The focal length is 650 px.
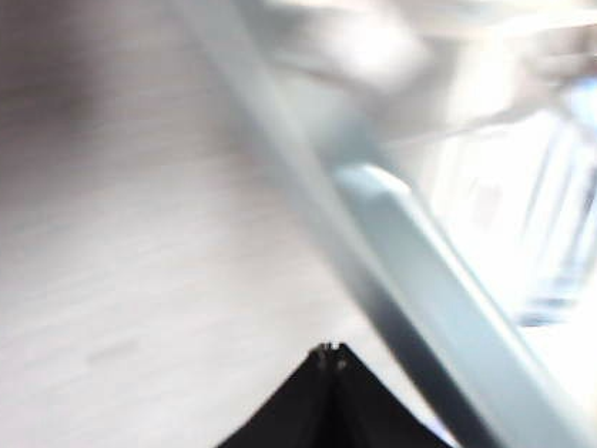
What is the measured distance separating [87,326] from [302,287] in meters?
0.11

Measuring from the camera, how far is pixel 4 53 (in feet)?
0.49

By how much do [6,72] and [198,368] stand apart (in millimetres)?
111

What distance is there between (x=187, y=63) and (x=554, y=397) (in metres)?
0.15

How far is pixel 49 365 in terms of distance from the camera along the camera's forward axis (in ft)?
0.55

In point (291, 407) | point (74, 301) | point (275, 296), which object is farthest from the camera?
point (275, 296)

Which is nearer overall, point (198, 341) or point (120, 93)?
point (120, 93)

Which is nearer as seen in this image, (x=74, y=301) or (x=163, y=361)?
(x=74, y=301)

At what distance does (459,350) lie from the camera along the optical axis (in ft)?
0.54

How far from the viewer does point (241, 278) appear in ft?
0.77

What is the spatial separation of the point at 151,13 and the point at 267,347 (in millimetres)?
129

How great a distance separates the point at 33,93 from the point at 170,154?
0.158 ft

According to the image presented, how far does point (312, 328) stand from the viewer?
0.925ft

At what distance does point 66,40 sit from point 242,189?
0.08 m

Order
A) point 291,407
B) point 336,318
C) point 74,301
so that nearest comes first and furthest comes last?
point 291,407 < point 74,301 < point 336,318

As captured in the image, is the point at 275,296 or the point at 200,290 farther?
the point at 275,296

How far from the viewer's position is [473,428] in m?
0.15

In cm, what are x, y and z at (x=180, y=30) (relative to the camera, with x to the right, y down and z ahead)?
(-3.5, -5.8, 19.7)

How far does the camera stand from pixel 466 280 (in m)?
0.21

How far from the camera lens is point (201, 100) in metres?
0.21

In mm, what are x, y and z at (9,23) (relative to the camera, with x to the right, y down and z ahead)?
(-65, -45, 150)

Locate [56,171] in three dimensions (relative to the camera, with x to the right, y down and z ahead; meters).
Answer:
(-0.060, -0.013, 0.165)

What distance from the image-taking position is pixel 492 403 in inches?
6.10
